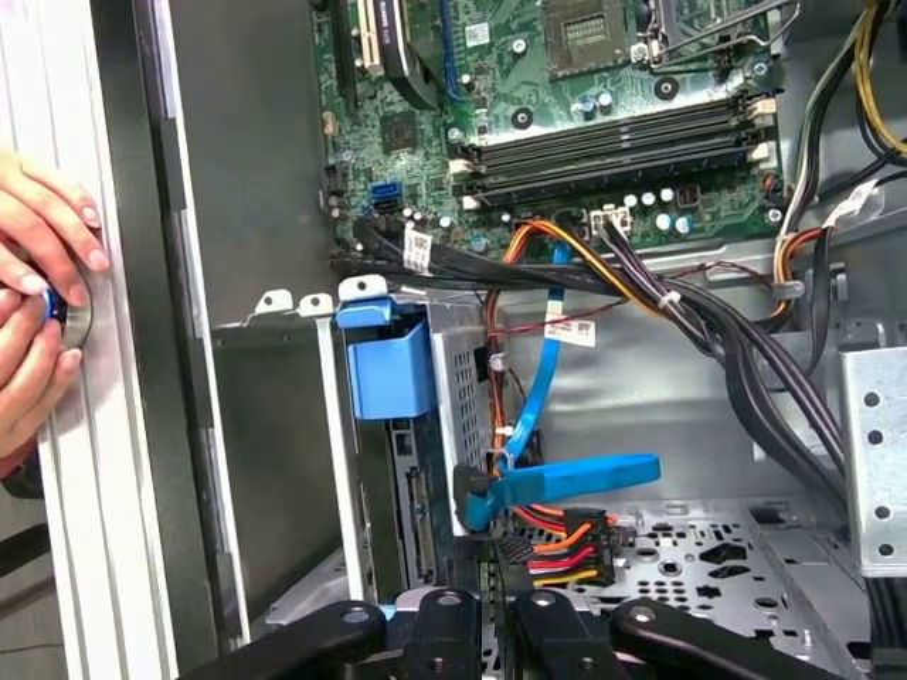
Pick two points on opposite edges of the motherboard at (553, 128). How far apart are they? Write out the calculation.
Actual size: about 24.4 cm
Opposite edges: (323, 128), (775, 128)
Apparent size = 775 - 323 = 452 px
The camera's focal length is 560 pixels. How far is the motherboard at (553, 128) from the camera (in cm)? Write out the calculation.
Distance from the camera = focal length * actual size / apparent size = 560 * 24.4 / 452 = 30.2 cm
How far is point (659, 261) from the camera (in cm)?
30.0
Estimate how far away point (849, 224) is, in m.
0.209
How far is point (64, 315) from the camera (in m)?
0.408
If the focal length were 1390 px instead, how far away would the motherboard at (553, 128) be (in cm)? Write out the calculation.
Distance from the camera = focal length * actual size / apparent size = 1390 * 24.4 / 452 = 75.0 cm
